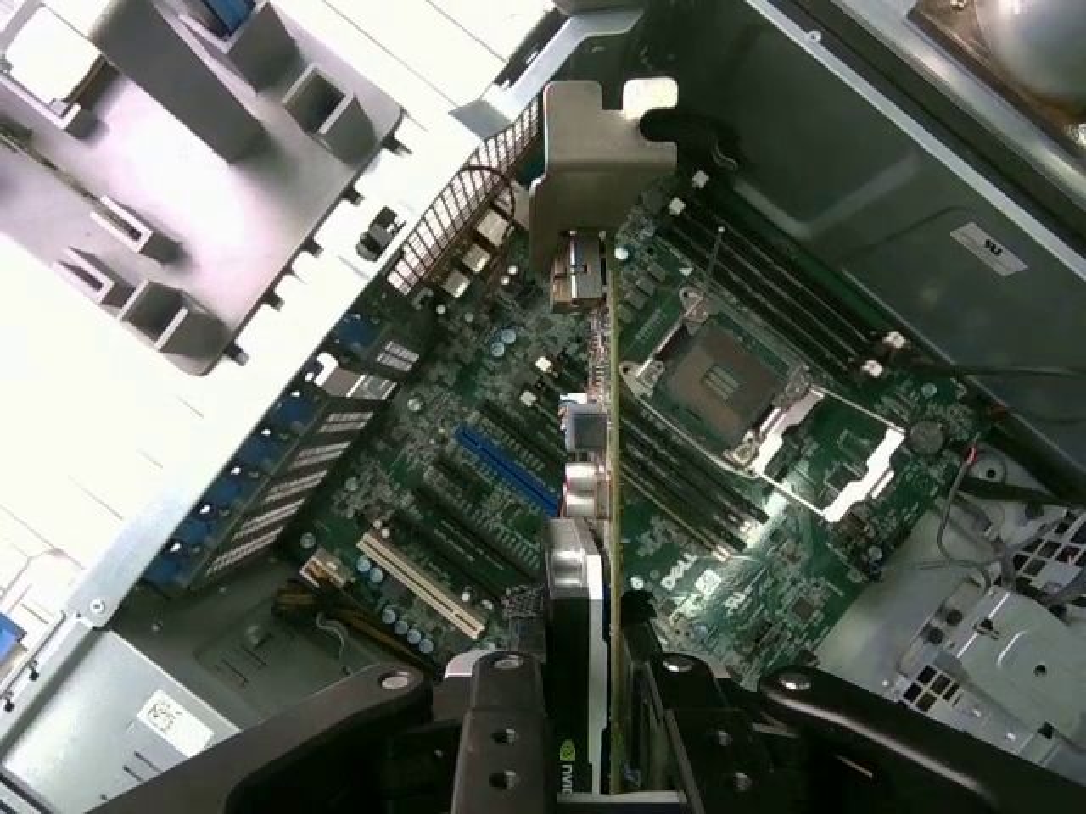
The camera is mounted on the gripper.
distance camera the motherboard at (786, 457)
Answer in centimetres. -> 38.7 cm
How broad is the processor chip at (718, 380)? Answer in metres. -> 0.057 m
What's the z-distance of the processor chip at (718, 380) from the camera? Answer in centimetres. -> 38.6 cm
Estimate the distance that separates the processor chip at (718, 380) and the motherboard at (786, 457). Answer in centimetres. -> 6.0 cm
